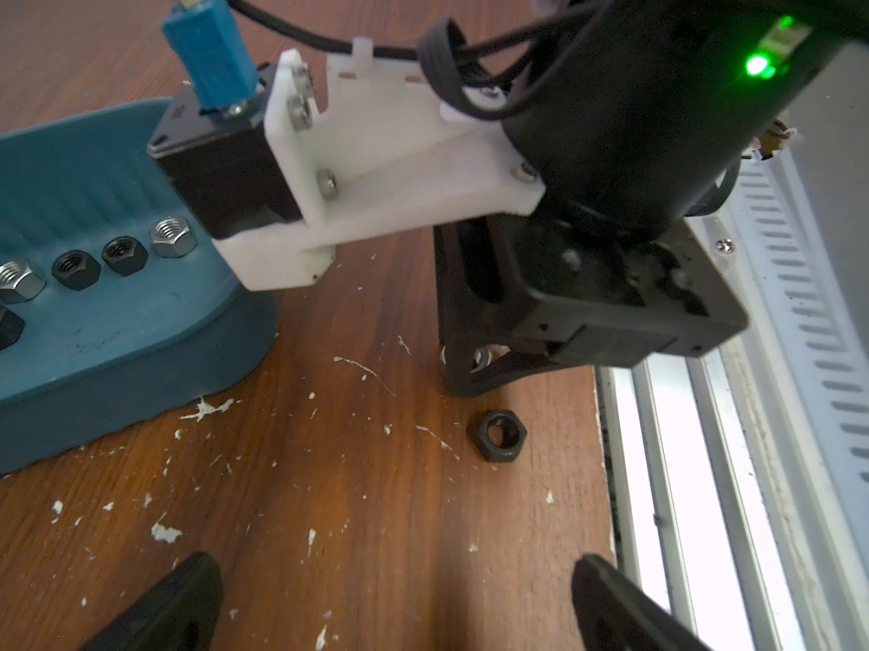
the depth move for the silver nut at pixel (x=174, y=242) to reach the teal storage box at pixel (x=127, y=346), relative to the camera, is closer
to get centred horizontally in the frame, the black nut at pixel (x=76, y=267) needs to go right.
For the teal storage box at pixel (x=127, y=346) versus the silver nut at pixel (x=174, y=242) in the camera frame, the vertical direction is down.
Pushing the black nut at pixel (x=76, y=267) to the teal storage box at pixel (x=127, y=346) moves it, in depth from the camera, closer
